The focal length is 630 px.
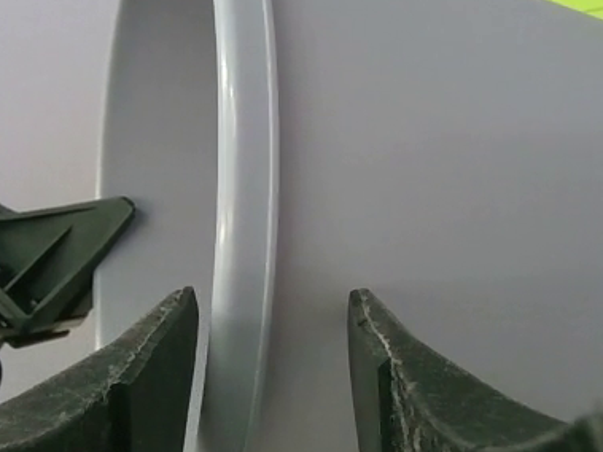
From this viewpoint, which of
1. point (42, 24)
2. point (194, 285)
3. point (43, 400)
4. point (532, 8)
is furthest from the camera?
point (42, 24)

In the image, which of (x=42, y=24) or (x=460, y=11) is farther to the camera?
(x=42, y=24)

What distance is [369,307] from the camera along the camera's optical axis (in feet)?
0.417

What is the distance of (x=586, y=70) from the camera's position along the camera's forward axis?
197mm

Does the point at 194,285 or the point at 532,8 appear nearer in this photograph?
the point at 532,8

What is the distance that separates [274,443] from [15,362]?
697mm

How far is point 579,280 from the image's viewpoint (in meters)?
0.181

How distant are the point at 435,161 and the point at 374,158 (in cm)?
1.8

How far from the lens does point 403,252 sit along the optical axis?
152mm

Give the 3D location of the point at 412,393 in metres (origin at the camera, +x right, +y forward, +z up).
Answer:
(0.015, 0.084, -0.023)

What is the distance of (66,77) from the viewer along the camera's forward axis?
2.561 feet

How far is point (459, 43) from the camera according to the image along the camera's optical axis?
0.565 feet

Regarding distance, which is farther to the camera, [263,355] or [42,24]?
[42,24]

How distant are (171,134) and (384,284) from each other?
206 mm

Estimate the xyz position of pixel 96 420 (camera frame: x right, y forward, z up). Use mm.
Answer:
(-26, 77, -24)

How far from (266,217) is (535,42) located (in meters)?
0.112

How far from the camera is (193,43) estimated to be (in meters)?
0.296

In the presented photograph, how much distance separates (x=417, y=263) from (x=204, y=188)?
20.0 centimetres

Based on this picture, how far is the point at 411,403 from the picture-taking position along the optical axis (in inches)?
3.20

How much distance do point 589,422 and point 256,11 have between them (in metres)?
0.121

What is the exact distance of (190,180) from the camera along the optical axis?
33.3cm

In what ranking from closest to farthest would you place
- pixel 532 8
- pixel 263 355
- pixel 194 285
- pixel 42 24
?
pixel 263 355
pixel 532 8
pixel 194 285
pixel 42 24

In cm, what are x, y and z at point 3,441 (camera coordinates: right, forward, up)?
(-3.1, 6.4, -2.2)
